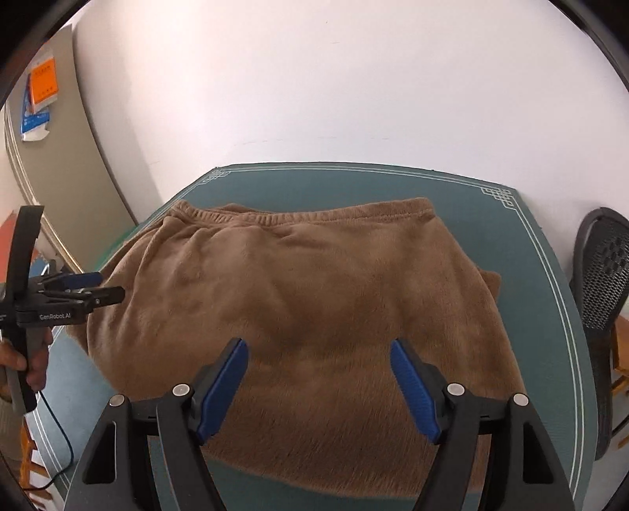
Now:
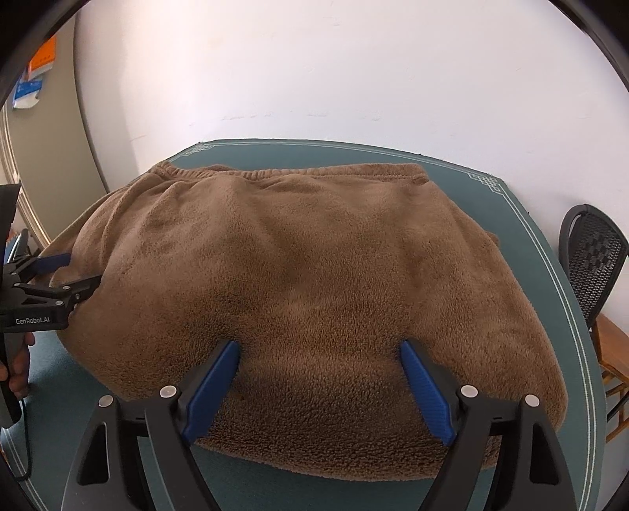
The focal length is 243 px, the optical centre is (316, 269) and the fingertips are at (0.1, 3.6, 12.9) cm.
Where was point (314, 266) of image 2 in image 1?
[319, 332]
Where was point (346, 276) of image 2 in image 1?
[346, 342]
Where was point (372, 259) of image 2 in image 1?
[370, 322]
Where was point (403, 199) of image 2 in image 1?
[406, 245]
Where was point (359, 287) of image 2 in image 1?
[357, 352]
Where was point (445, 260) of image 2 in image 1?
[437, 319]
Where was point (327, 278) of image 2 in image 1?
[332, 341]
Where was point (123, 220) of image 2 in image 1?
[150, 270]
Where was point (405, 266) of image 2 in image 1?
[399, 329]
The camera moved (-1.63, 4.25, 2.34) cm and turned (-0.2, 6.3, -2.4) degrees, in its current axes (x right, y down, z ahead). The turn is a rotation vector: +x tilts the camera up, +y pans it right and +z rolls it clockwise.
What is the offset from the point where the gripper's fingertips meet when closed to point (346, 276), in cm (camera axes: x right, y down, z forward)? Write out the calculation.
Match in image 1: (346, 342)
Lens distortion: small
With the camera's turn undone = (346, 342) rotated by (0.2, -6.3, 2.4) degrees = (316, 341)
Disparity in y = 341 - 276 = 65 px
Pixels from centre = 341 - 269 = 72 px
Depth = (focal length * move down - pixels from centre * move ahead) / disparity = (243 * 4.25 - 72 * 2.34) / 65 = (1032.75 - 168.48) / 65 = 864.27 / 65 = 13.3 cm
Right of the camera = (x - centre x) * depth / focal length = (346 - 316) * 13.3 / 243 = 1.6 cm
Down from the camera = (y - centre y) * depth / focal length = (276 - 269) * 13.3 / 243 = 0.4 cm
From the fingertips = (right, down, depth) - fingertips = (1.6, 0.4, 13.3) - (0.1, 3.6, 12.9) = (1.5, -3.2, 0.4) cm
Between the fingers? no
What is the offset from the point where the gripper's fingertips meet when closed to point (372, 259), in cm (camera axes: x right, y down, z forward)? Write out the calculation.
Match in image 1: (370, 322)
Lens distortion: small
With the camera's turn undone = (370, 322) rotated by (0.2, -6.3, 2.4) degrees = (340, 322)
Disparity in y = 322 - 259 = 63 px
Pixels from centre = 322 - 269 = 53 px
Depth = (focal length * move down - pixels from centre * move ahead) / disparity = (243 * 4.25 - 53 * 2.34) / 63 = (1032.75 - 124.02) / 63 = 908.73 / 63 = 14.4 cm
Right of the camera = (x - centre x) * depth / focal length = (372 - 316) * 14.4 / 243 = 3.3 cm
Down from the camera = (y - centre y) * depth / focal length = (259 - 269) * 14.4 / 243 = -0.6 cm
From the fingertips = (right, down, depth) - fingertips = (3.3, -0.6, 14.4) - (0.1, 3.6, 12.9) = (3.2, -4.2, 1.5) cm
Between the fingers? no
